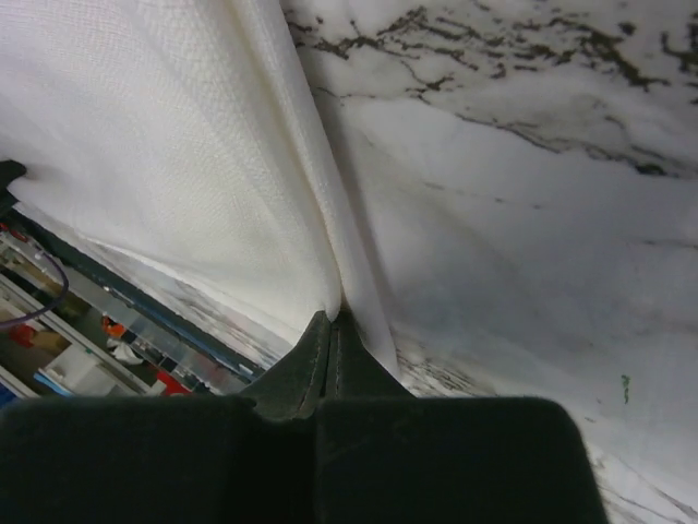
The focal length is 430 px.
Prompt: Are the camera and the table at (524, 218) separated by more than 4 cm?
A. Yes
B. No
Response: A

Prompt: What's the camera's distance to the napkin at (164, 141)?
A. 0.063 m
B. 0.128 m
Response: B

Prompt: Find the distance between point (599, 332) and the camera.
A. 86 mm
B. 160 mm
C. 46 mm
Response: A

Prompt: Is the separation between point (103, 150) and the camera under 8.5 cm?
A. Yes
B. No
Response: B

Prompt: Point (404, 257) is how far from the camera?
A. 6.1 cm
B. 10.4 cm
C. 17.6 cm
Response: B

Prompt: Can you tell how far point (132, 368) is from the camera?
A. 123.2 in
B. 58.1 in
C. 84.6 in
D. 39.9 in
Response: C

